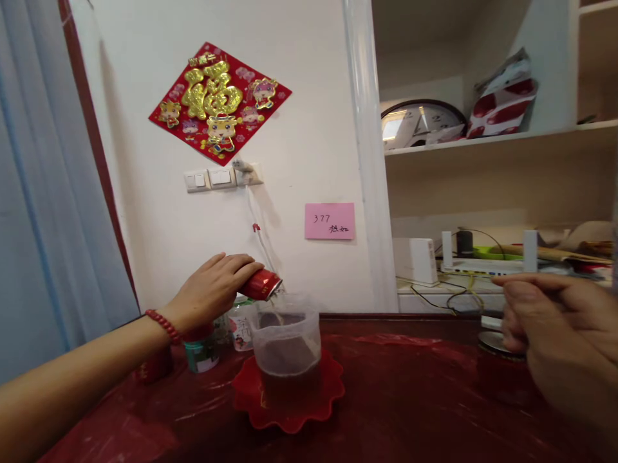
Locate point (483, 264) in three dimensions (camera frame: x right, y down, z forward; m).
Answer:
(0.581, 0.146, 0.746)

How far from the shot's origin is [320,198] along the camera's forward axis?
1.926 feet

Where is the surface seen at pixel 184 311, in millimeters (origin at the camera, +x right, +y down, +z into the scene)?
(-158, 132, 241)

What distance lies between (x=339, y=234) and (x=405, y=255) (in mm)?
238

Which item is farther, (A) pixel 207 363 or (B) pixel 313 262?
(B) pixel 313 262

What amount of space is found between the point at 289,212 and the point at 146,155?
1.778 ft

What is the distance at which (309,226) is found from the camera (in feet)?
1.964

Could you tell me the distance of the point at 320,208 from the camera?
1.940 feet

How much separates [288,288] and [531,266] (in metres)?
0.698

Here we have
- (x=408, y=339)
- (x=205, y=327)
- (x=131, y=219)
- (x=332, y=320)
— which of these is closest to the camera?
(x=205, y=327)

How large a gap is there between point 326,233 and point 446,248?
1.370ft

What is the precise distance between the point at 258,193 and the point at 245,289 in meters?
0.397

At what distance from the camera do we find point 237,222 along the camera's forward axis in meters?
0.611

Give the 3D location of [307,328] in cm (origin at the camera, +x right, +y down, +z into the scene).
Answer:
(-0.5, 19.7, 31.3)

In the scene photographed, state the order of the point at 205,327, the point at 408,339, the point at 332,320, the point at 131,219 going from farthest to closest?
the point at 131,219, the point at 332,320, the point at 408,339, the point at 205,327

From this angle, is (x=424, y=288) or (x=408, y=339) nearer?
(x=408, y=339)

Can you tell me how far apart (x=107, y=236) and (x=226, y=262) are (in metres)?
0.602

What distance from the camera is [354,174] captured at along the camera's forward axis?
0.569 meters

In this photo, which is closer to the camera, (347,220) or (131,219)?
(347,220)

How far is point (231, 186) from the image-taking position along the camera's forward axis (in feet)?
1.987

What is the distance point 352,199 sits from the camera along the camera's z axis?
0.587 metres

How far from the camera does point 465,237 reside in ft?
2.886

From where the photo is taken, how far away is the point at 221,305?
27.1 centimetres
